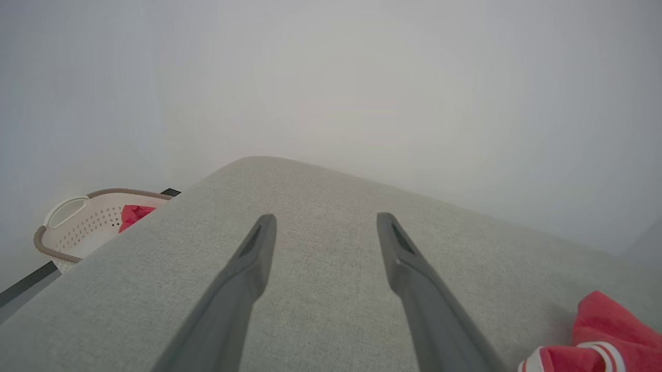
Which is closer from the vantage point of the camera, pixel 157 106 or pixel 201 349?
pixel 201 349

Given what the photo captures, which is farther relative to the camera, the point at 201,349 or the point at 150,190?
the point at 150,190

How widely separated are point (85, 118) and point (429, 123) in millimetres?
753

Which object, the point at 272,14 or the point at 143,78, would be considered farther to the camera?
the point at 143,78

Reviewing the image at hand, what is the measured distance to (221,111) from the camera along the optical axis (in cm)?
66.9

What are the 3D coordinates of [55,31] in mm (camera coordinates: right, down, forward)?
(-504, -272, 431)

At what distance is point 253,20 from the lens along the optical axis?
0.536 meters

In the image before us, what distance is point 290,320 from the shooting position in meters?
0.223

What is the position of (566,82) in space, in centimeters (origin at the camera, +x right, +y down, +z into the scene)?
(46.6, -18.9, 47.7)

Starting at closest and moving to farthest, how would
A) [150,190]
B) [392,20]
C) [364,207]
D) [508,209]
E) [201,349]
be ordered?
[201,349]
[364,207]
[392,20]
[508,209]
[150,190]

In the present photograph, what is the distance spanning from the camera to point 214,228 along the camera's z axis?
0.307 meters

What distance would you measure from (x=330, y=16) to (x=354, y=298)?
1.675 feet

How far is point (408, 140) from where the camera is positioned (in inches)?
23.68

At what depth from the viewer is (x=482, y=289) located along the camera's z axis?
0.267 metres

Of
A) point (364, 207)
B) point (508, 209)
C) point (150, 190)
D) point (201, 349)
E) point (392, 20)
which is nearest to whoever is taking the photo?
point (201, 349)

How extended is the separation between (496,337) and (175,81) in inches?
31.80

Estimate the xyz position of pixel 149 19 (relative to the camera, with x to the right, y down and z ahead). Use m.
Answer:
(-0.425, -0.376, 0.579)

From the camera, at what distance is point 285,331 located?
0.708 ft

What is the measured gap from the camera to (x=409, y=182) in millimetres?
653

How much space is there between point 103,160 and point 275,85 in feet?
1.498

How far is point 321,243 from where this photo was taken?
29.7cm

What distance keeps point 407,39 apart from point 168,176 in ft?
2.636

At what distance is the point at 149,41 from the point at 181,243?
1.950 feet
